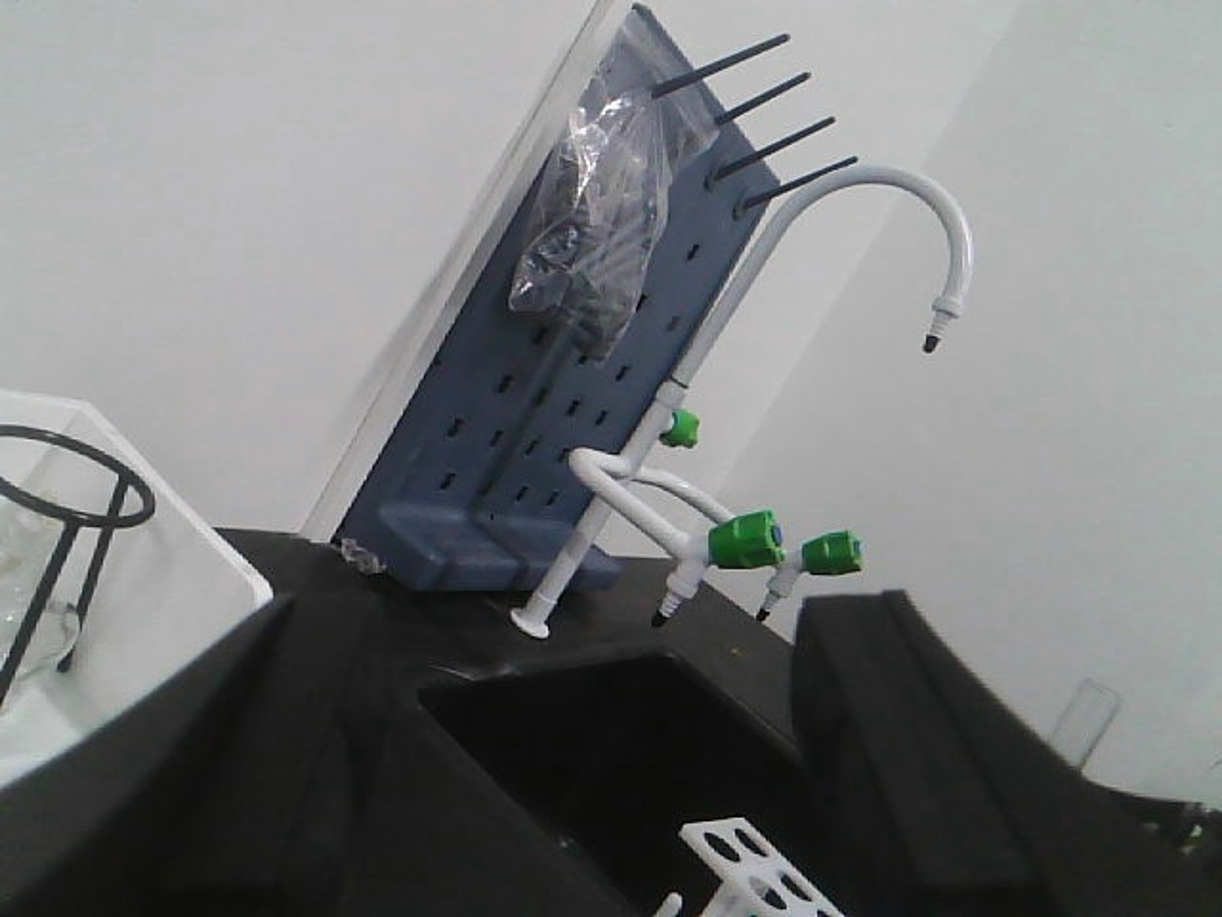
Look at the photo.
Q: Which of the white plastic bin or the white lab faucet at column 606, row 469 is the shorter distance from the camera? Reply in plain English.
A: Measured from the camera, the closer of the white plastic bin and the white lab faucet at column 606, row 469 is the white plastic bin.
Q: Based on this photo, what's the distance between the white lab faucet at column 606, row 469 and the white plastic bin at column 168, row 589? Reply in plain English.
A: Going straight from the white lab faucet at column 606, row 469 to the white plastic bin at column 168, row 589 covers 0.435 m.
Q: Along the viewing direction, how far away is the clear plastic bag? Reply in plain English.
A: The depth of the clear plastic bag is 0.777 m.
